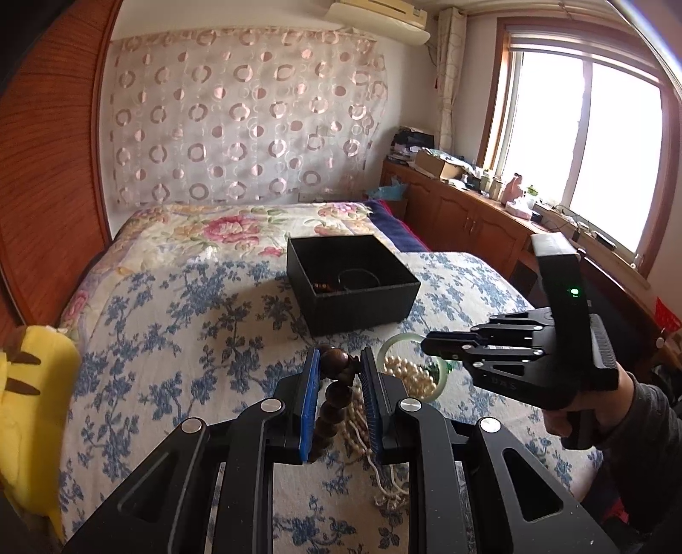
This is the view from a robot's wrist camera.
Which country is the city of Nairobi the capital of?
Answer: Nairobi is the capital of Kenya.
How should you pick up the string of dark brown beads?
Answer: Grip a bead gently and lift slowly so the string doesn't snag or snap.
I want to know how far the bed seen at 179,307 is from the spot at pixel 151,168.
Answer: 1.98m
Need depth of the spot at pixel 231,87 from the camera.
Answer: 1.37m
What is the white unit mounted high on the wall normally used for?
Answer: It looks like an air conditioner, which is normally used to cool or heat a room.
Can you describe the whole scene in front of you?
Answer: You are in a bedroom, facing a bed with floral bedding that has an open black box and some beaded jewelry on it. A yellow plush toy sits on the left, and a hand on the right holds another black gripper. Behind the bed are a patterned curtain on the wall and wooden cabinets beside a bright window.
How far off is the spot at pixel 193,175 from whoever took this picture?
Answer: 1.67m
